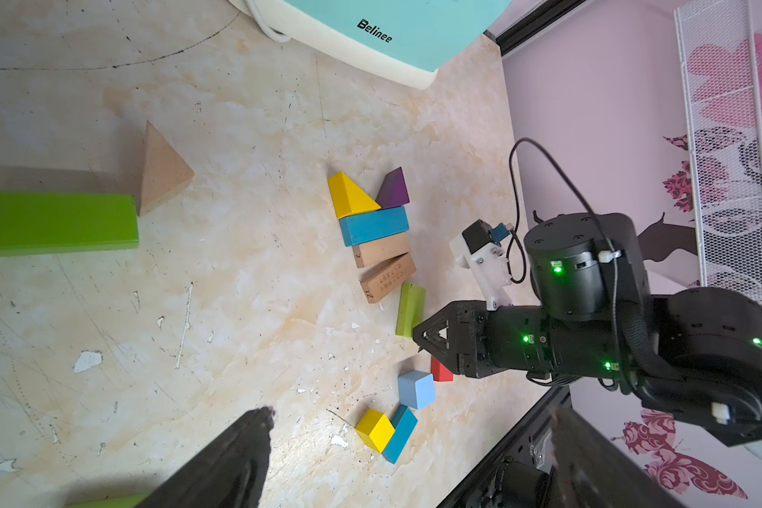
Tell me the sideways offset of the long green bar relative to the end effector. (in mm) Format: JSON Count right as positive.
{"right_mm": -193}
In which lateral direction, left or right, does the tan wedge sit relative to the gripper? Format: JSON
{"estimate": "left"}
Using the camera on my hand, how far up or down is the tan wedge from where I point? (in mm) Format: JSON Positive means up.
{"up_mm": 47}
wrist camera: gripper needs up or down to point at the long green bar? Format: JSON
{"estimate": "up"}
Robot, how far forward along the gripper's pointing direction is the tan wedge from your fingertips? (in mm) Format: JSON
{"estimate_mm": 143}
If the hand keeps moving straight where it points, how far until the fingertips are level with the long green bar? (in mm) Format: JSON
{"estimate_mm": 94}
